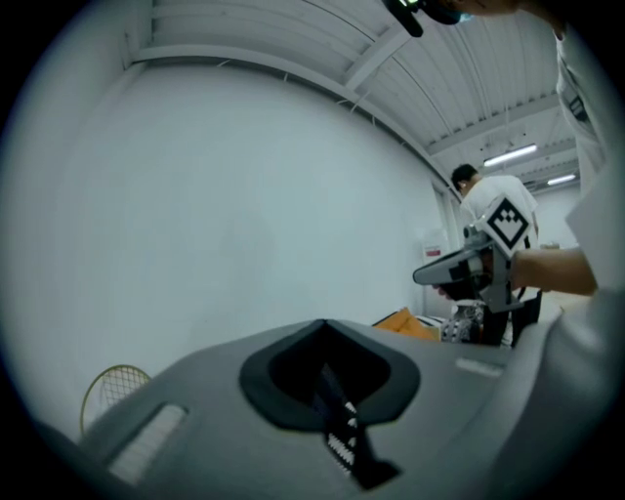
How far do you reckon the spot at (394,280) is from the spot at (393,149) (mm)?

1562 mm

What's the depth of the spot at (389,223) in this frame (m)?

1.178 m

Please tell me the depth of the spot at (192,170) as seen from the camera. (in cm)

52.7 cm

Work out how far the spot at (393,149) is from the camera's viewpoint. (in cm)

150.1 cm

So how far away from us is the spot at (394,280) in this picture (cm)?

111.8 cm

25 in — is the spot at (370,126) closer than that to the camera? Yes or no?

No

